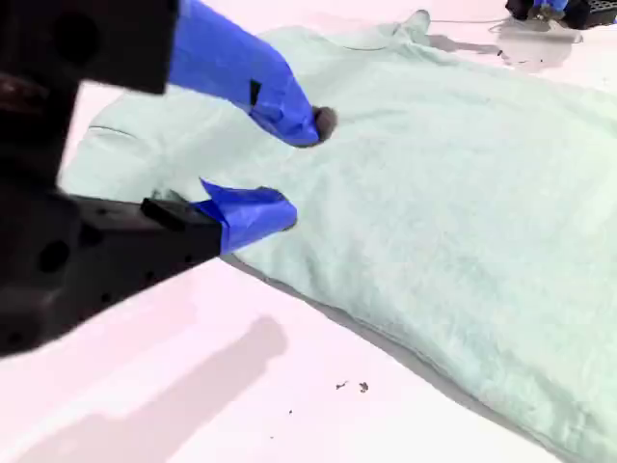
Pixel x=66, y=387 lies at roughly 13.1cm from the camera.
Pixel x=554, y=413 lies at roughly 12.9cm from the camera.
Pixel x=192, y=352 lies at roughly 13.9cm from the camera.
